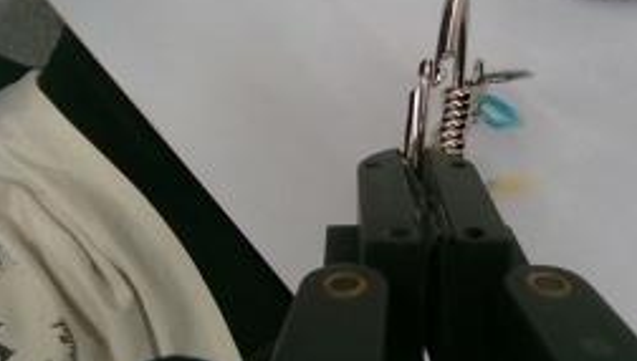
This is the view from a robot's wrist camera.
Query: What's the straight distance from the surface at (218,135) over to the surface at (36,223)? Give it in inches. Roughly is fine. Don't use digits.
Result: nine inches
Query: What's the straight distance from the surface at (590,213) over to the surface at (405,190)? Give it in inches. Roughly is fine. Don't use digits.
Result: nine inches
Query: What's the straight distance from the surface at (491,84) over to the surface at (352,89)? Give it in inches. Roughly is fine. Don't use digits.
Result: three inches
Query: Could you figure out which of the surface at (405,190) and the surface at (218,135) is farther away?
Result: the surface at (218,135)
Query: how far away is the surface at (36,223) from the camera in this shot
Give it in inches. Roughly is fine. Don't use digits.
Result: nineteen inches
Query: Would you say the surface at (590,213) or the surface at (534,324) is farther from the camera?
Result: the surface at (590,213)
Query: From the camera, how far is the surface at (352,89)? Give it in inches. Roughly is fine. Don't use digits.
Result: thirteen inches
